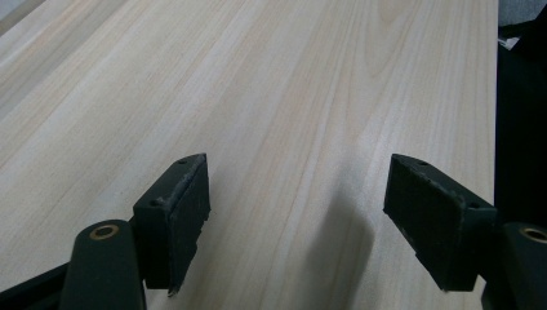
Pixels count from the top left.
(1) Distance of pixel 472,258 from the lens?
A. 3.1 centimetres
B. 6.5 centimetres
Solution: B
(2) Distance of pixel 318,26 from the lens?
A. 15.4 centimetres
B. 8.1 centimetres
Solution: A
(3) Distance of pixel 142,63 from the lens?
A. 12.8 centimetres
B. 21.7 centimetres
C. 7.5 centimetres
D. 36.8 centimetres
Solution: A
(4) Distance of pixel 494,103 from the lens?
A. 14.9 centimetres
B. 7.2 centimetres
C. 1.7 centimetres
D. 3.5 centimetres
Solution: A
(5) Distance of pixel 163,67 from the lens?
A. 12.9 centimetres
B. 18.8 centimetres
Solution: A
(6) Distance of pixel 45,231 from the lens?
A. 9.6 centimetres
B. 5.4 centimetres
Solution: A
